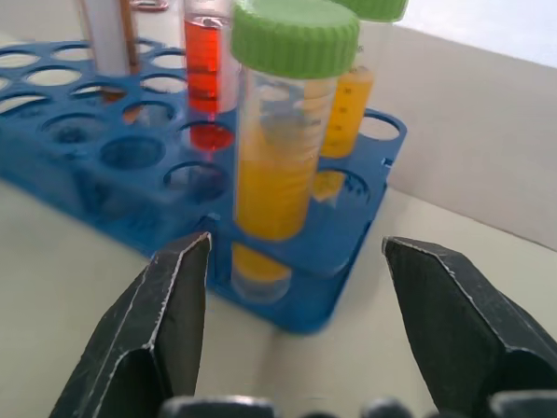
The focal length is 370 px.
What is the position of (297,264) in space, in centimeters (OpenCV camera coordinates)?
(0.6, 1.9, 12.8)

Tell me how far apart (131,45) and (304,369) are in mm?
204

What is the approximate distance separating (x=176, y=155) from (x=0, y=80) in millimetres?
136

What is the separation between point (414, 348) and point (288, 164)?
0.202ft

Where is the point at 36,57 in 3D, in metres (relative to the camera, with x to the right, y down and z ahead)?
(-0.154, -0.097, 0.227)

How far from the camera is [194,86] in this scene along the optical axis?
0.643 feet

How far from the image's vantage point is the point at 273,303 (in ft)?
0.54

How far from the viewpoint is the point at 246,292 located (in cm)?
16.1

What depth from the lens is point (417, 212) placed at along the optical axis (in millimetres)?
231

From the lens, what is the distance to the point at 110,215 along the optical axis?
0.18 m

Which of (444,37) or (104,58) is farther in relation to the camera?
(444,37)

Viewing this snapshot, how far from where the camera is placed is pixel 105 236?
193mm

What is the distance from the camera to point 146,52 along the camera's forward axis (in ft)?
0.80

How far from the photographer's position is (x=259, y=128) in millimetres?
109

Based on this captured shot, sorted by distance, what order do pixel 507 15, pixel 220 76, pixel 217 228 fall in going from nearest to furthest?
1. pixel 217 228
2. pixel 220 76
3. pixel 507 15

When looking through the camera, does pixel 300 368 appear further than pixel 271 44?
Yes

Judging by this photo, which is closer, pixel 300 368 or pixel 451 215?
pixel 300 368

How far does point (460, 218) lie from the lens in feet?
0.77

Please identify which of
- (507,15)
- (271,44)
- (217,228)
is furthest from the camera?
(507,15)

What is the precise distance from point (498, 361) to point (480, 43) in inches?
23.52

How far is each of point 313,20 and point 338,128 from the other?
0.09 meters

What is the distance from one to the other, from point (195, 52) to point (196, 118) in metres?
0.03

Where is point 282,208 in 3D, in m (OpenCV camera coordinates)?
(0.001, 0.000, 0.126)
